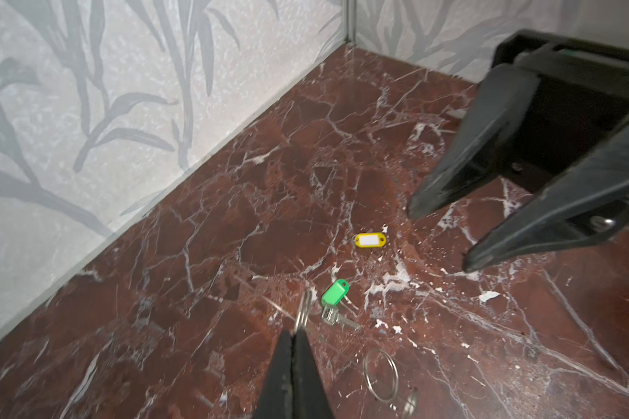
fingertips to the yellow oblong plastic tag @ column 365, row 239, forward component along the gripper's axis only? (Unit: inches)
10.9 in.
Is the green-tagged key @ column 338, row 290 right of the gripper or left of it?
Right.
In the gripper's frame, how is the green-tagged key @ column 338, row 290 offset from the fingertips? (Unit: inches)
Right by 2.8 in, down by 7.5 in and forward by 8.6 in.
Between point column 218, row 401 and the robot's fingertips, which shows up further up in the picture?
The robot's fingertips.
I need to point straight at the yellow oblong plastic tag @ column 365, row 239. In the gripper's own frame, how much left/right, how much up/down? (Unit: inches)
Right by 4.8 in and down by 5.6 in.
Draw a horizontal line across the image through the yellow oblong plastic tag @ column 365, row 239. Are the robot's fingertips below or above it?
Below.
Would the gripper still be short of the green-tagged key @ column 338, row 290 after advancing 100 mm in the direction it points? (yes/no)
Yes.
